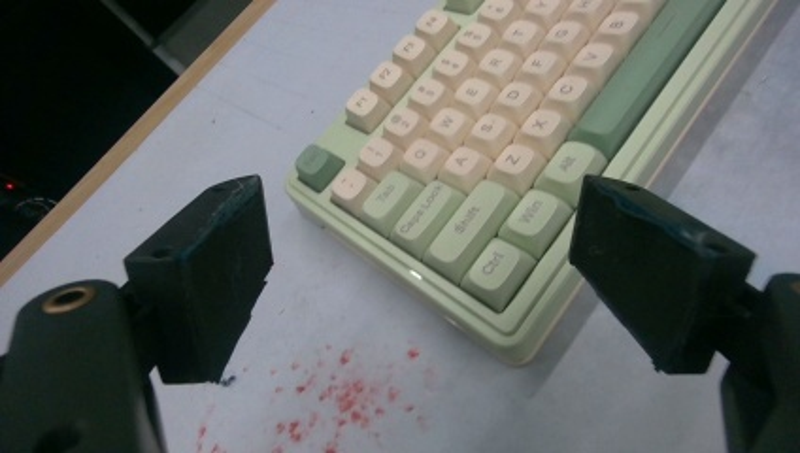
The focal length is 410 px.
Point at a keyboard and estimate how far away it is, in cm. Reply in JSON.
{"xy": [529, 95], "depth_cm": 17.0}
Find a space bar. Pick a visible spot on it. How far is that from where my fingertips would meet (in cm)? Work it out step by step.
Where the fingertips would meet: at (418, 209), depth ≈ 10.8 cm
Space bar: at (621, 104), depth ≈ 15.2 cm
Ahead = object depth - fingertip depth = 15.2 - 10.8 = 4.4 cm
Right of the fingertips ≈ 7.8 cm
Down from the fingertips ≈ -4.1 cm
Distance = √(ahead² + right² + down²) = √(4.4² + 7.8² + (-4.1)²) = 9.8 cm
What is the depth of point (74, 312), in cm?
6.4
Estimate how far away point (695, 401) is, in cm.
12.4
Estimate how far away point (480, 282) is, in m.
0.140
